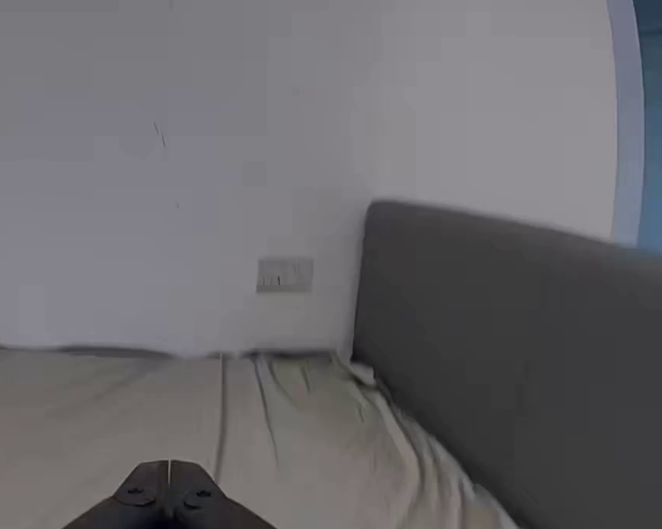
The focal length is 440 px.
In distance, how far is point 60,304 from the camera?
42.86 inches

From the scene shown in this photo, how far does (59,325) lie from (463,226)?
3.662 ft

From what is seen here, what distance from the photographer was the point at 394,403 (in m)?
1.167

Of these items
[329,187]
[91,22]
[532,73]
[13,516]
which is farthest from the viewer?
[329,187]

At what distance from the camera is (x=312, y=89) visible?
1.275m

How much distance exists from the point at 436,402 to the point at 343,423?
22.5 cm

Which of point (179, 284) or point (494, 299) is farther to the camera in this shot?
point (179, 284)

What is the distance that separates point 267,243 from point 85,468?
2.705 feet

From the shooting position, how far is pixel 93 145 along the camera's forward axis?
105.0cm

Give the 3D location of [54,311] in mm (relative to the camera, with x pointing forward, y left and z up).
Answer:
(1086, 786, -136)

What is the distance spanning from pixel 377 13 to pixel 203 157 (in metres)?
0.753

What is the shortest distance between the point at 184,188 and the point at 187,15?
509 mm

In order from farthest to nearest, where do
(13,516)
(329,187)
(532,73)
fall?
(329,187) > (532,73) > (13,516)

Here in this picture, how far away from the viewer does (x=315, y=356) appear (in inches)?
55.30

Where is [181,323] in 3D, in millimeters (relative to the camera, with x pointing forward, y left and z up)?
(1249, 441, -177)

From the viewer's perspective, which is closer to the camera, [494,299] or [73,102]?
[494,299]

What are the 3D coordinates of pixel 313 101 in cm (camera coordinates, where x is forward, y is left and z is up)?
(128.4, 3.0, 48.3)

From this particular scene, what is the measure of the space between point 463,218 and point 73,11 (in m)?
1.144

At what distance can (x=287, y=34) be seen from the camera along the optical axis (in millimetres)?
1214

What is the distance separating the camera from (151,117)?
1103mm

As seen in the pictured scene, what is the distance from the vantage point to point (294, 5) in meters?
1.207

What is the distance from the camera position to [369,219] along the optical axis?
137.9 cm

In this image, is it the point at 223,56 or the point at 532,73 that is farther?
the point at 223,56
